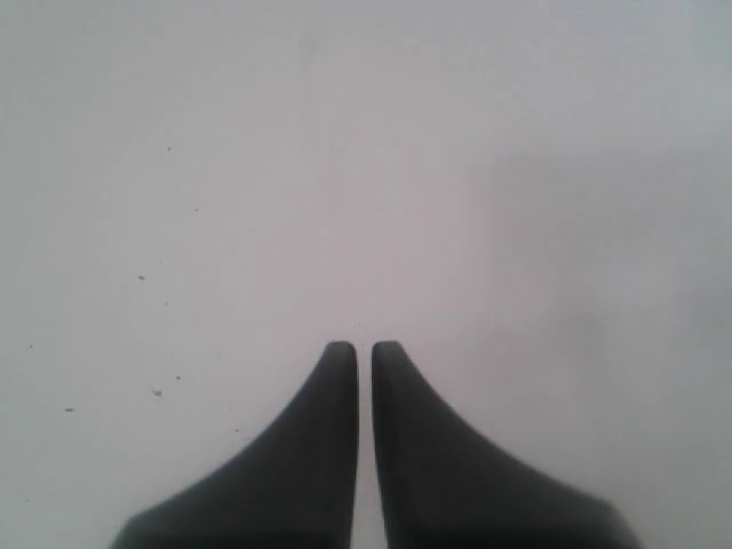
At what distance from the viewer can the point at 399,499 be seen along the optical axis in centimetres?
5.6

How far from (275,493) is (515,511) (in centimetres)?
2.4

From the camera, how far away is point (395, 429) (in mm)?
78

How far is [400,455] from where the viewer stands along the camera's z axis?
2.76 inches

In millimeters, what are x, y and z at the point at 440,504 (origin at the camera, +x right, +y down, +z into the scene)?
(7, 25, 55)

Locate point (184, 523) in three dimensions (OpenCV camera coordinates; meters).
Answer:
(-0.016, 0.025, 0.051)

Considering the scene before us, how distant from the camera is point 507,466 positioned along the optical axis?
0.216ft

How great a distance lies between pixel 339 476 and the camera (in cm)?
6.3

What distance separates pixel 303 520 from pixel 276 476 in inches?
0.45

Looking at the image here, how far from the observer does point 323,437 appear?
74mm

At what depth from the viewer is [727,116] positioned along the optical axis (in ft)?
0.789

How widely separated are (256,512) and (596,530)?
3.1cm

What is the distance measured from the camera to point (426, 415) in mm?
79

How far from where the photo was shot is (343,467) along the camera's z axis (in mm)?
66

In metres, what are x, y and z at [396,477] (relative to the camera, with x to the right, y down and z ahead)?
(0.004, 0.025, 0.062)
